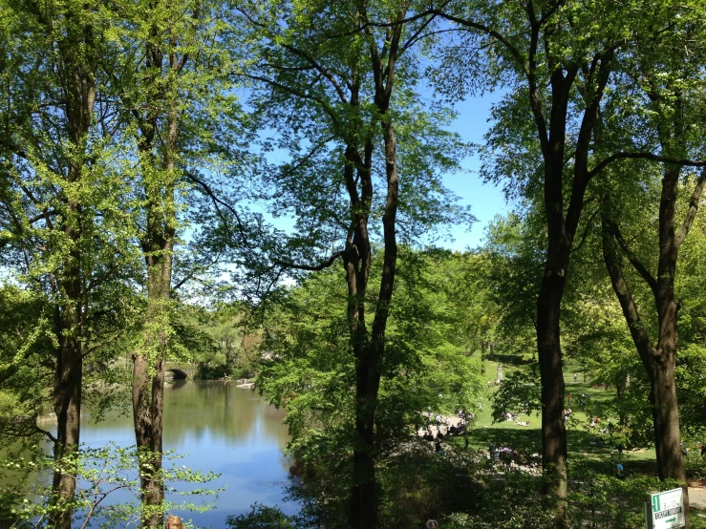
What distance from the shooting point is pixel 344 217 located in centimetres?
1084

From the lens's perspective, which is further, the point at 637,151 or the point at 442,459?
the point at 442,459

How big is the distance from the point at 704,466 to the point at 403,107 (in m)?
12.8

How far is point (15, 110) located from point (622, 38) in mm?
9149

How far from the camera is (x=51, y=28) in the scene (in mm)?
7824

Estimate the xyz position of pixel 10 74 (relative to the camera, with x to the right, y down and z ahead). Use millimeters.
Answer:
(-5376, -2981, 8039)

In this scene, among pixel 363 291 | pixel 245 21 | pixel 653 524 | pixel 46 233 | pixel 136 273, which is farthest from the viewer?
pixel 245 21

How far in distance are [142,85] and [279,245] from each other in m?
4.05

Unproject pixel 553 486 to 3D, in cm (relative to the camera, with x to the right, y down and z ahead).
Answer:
(263, 291, 670)

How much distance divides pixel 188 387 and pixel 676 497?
54.6 metres

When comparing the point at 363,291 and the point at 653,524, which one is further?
the point at 363,291

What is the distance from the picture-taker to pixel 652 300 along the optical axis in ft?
55.5

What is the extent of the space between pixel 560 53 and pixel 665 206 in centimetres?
447

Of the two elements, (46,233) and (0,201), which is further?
(0,201)

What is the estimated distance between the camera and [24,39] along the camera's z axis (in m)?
8.04

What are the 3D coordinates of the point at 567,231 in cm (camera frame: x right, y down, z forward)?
(330, -51, 786)

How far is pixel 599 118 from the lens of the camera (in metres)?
8.45

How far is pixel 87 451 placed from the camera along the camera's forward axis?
657cm

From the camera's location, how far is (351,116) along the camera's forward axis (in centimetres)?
920

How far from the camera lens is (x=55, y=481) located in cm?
808

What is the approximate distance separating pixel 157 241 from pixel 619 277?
8.92m

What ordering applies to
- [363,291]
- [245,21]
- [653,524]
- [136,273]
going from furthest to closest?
[245,21] > [363,291] > [136,273] > [653,524]

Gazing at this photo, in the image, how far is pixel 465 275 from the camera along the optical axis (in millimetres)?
13539
